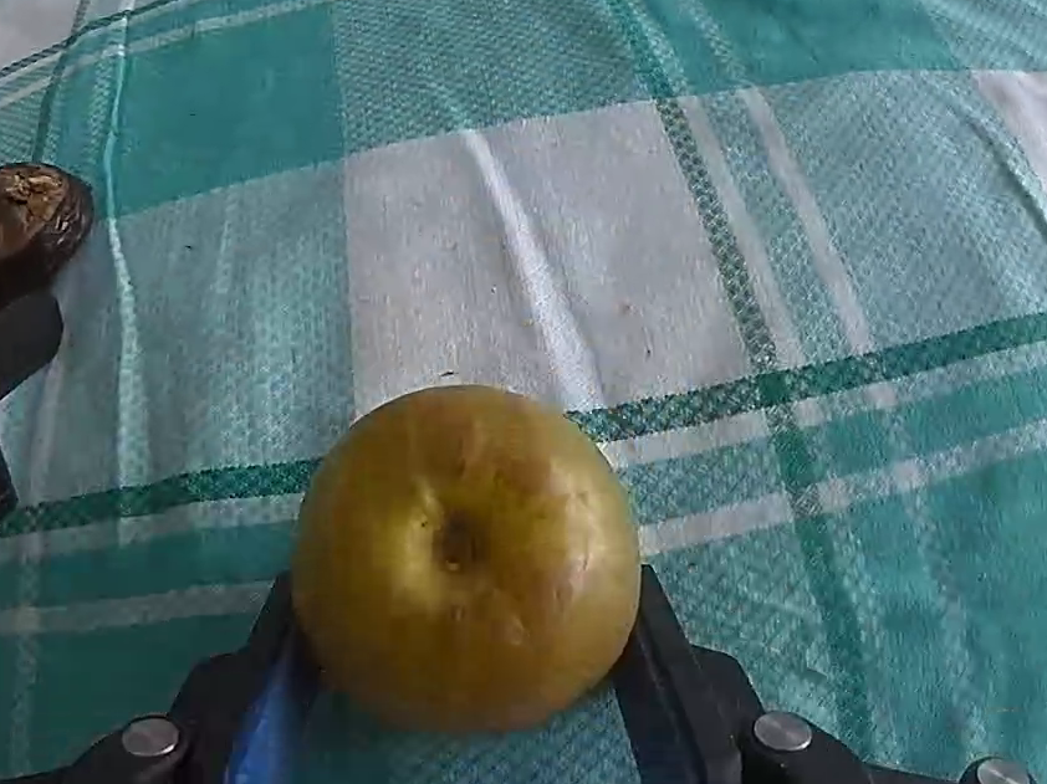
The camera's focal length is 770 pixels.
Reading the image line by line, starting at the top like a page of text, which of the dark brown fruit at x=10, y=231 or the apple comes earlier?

the dark brown fruit

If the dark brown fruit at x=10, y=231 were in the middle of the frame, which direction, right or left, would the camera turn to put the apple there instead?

right

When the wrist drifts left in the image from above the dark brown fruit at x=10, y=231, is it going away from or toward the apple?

away from

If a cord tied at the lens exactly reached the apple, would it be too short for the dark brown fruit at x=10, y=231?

yes

